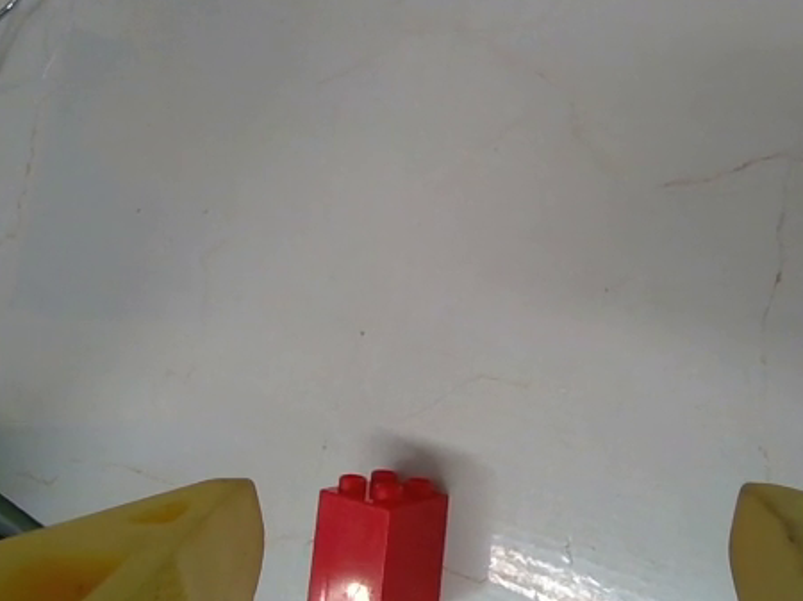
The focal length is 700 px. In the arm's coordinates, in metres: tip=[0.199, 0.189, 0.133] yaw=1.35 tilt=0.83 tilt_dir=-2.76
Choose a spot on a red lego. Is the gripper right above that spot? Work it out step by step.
Red lego: pixel (380, 553)
Going straight down, the gripper lands at: (726, 455)
Offset right in the image ≈ -0.099 m
Offset up in the image ≈ -0.033 m
Image right, in the arm's axes = (cos(yaw), sin(yaw)) = (cos(1.35), sin(1.35)) = (0.219, 0.976)
Image up, in the arm's axes = (-sin(yaw), cos(yaw)) = (-0.976, 0.219)
Move = offset right * image right + offset up * image up = -0.099 * (0.219, 0.976) + (-0.033) * (-0.976, 0.219) = (0.011, -0.104) m
New position = tip + move = (0.199, 0.189) + (0.011, -0.104) = (0.210, 0.085) m
Distance to move = sqrt(0.011^2 + (-0.104)^2) = 0.105 m
Lined up (within 0.02 m)? 0.105 >= 0.02, so no
